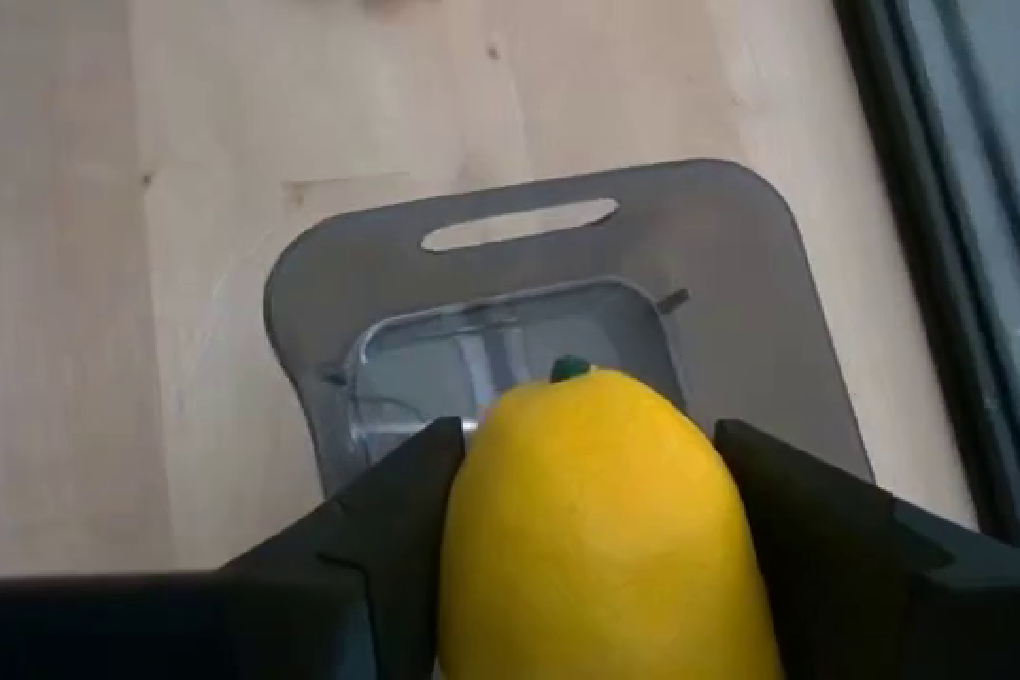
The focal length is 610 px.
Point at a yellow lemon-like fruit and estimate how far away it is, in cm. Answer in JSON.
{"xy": [603, 586], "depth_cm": 7.2}
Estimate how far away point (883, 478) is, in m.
0.244
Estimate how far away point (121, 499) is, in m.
0.193
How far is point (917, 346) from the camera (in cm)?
25.8
